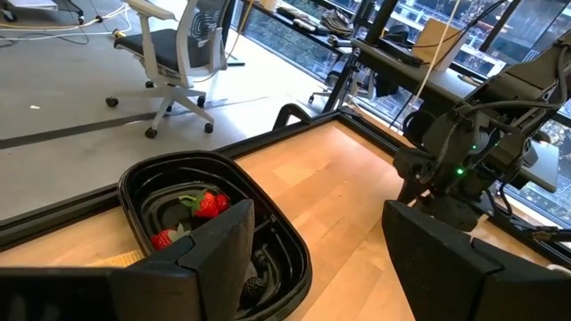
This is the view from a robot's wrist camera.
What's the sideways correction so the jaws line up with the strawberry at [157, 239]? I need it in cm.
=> left by 14.1 cm
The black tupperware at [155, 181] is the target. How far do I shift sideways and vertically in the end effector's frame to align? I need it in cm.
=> left by 17.5 cm / down by 8.7 cm
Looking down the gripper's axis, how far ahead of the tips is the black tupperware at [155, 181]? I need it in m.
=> approximately 0.229 m
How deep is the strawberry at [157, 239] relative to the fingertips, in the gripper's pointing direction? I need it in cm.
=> approximately 14.7 cm
